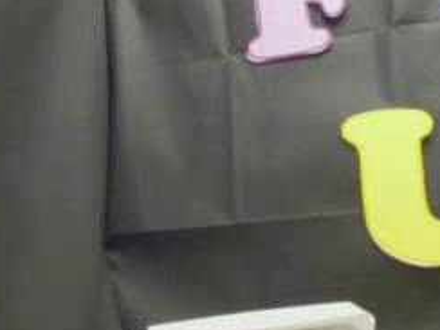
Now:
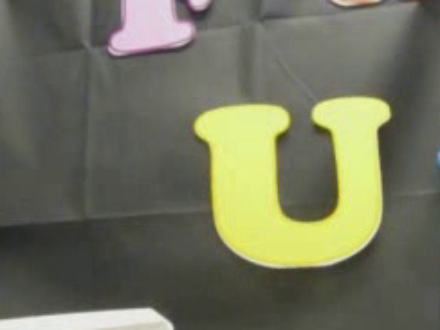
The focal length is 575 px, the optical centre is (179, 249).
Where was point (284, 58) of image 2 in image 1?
[419, 63]
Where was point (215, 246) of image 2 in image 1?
[367, 246]
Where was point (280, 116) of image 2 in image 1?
[424, 119]
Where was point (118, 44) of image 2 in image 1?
[256, 51]
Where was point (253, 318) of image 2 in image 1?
[405, 315]
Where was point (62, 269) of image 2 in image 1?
[215, 272]
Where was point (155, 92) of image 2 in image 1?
[298, 98]
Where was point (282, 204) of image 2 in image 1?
[430, 205]
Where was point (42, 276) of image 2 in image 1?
[195, 279]
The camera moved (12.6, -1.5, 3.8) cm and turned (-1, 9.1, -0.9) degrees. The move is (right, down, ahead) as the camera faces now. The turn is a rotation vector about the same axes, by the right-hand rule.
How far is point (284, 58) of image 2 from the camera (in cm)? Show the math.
In image 1: (419, 63)
Lens distortion: too large to triangulate
Depth by eye: about 106.9 cm
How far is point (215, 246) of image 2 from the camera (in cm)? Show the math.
In image 1: (367, 246)
Lens distortion: too large to triangulate
Depth by eye: about 107.4 cm
